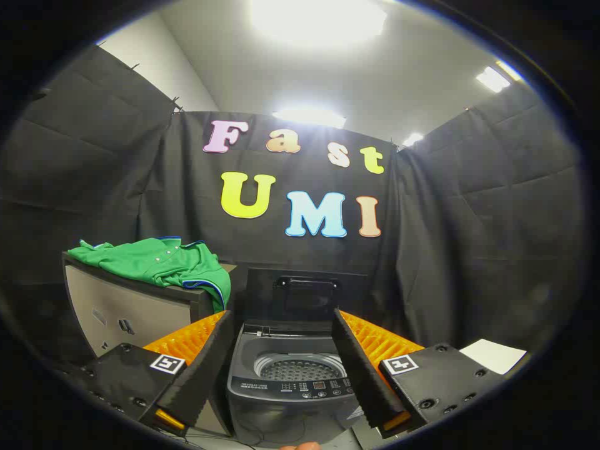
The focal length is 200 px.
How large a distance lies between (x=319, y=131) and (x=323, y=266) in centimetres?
107.9

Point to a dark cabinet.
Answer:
(132, 312)

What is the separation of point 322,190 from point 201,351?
122.0 centimetres

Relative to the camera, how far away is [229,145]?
1191 millimetres

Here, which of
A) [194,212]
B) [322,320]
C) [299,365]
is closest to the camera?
[299,365]

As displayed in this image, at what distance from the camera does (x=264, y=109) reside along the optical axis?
2.475 meters

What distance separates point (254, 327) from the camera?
1.690 ft

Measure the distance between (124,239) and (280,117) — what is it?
4.629ft

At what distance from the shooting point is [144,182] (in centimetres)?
94.6

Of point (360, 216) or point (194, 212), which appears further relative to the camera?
point (360, 216)

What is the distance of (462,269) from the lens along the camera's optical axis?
2.394ft

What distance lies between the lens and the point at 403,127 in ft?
8.167

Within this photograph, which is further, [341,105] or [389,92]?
[341,105]

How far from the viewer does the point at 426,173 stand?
110.6cm

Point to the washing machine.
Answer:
(289, 387)

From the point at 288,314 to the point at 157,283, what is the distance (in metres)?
0.411

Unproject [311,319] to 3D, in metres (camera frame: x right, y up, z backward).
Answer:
(0.039, -0.329, -0.561)

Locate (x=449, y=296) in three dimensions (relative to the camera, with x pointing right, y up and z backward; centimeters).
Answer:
(74.8, -38.9, -74.8)

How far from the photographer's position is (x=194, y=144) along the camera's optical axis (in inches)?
43.48
